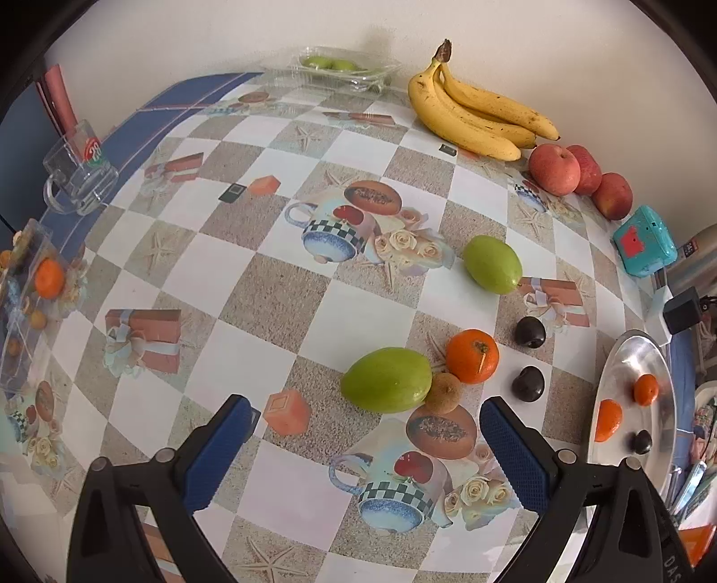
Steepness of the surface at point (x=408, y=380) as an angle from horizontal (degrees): 14°
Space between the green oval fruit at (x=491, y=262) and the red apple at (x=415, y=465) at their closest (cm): 12.6 cm
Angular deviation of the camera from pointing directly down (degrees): 26°
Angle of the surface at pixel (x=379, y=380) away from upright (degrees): 66°
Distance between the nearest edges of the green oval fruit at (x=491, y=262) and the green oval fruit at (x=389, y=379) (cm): 8.2 cm
